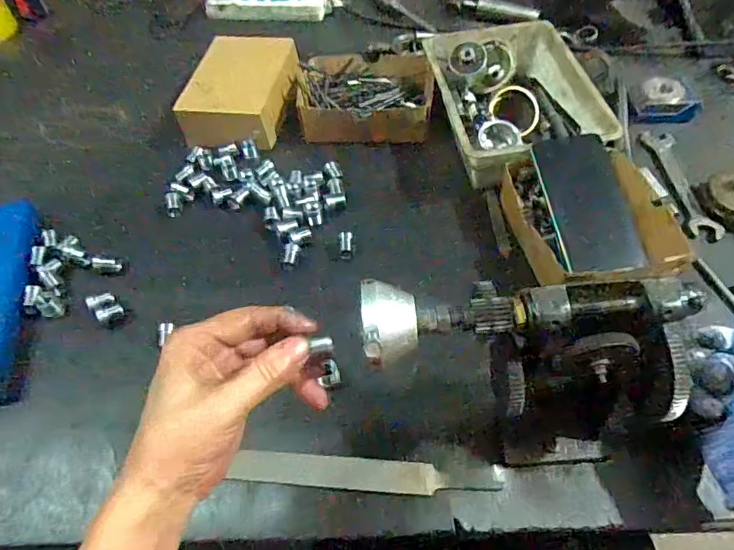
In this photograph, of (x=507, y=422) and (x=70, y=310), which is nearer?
(x=507, y=422)

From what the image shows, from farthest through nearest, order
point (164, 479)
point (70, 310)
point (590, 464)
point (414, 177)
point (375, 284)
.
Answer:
point (414, 177) > point (70, 310) > point (590, 464) > point (375, 284) > point (164, 479)

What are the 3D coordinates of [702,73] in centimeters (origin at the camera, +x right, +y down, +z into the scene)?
(48.6, -29.3, 72.7)

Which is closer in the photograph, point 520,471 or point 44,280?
point 520,471

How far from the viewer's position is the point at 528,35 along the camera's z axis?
25.99 inches

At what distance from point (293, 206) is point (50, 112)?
1.194 ft

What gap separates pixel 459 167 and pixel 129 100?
1.653ft

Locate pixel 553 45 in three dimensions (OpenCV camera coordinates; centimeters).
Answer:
(24.5, -30.0, 65.5)

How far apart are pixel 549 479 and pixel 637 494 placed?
0.065m

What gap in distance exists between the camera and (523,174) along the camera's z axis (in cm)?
54.7

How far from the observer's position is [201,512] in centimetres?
39.2

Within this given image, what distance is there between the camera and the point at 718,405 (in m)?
0.357

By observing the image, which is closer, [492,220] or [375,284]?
[375,284]

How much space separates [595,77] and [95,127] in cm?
70.3

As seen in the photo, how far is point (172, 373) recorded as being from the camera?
26.2 cm

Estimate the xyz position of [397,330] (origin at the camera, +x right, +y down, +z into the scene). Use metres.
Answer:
(0.017, 0.031, 0.280)

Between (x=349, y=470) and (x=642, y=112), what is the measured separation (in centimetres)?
57.7

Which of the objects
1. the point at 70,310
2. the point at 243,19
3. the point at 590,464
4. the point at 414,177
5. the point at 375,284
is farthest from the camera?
the point at 243,19

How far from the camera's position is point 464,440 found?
406 millimetres

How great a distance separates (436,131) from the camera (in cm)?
62.2

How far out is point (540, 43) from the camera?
2.226 ft

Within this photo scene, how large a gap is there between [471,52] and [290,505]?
558 mm

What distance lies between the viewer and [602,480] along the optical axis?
15.43 inches
